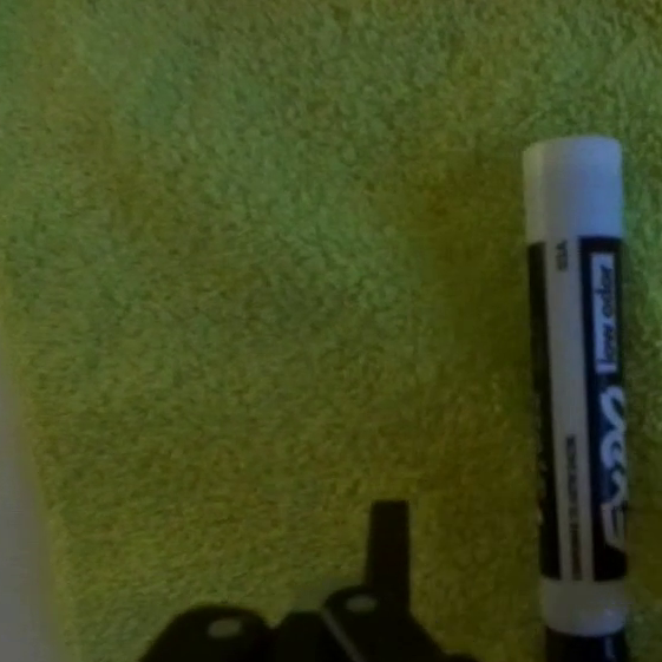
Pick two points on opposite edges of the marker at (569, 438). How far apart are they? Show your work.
True size ≈ 1.7 cm
Edges: (538, 439), (625, 437)
Size in the image = √((625 - 538)² + (439 - 437)²) = 87 px
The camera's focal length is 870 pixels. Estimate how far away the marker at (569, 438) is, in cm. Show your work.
Depth = focal length · true size / size in the image = 870 · 1.7 / 87 = 17.0 cm
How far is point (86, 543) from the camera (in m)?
0.223
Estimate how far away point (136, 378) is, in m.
0.213
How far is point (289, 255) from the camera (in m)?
0.199
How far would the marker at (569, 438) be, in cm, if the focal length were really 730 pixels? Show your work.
Depth = focal length · true size / size in the image = 730 · 1.7 / 87 = 14.3 cm
